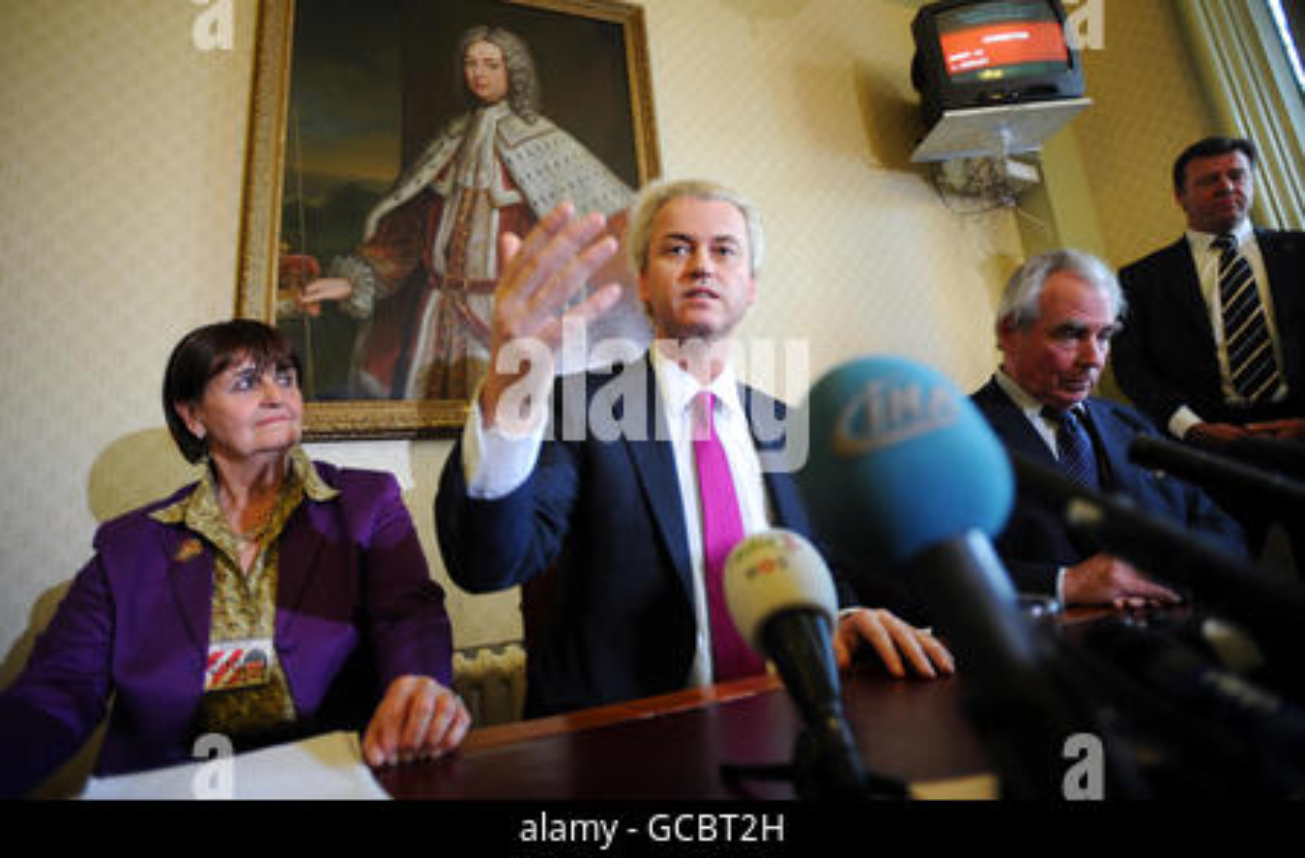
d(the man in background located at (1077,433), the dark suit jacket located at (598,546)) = 0.91 m
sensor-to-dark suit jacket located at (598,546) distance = 0.94 m
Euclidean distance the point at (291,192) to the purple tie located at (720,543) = 1.17 m
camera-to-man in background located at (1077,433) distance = 1.30 m
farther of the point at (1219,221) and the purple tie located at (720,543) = The point at (1219,221)
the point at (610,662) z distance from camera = 0.88 m
